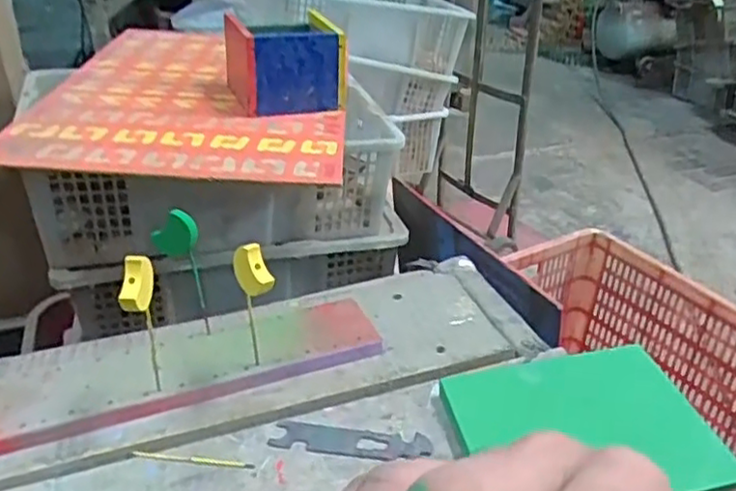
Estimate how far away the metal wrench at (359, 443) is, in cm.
58.1
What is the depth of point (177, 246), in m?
0.662
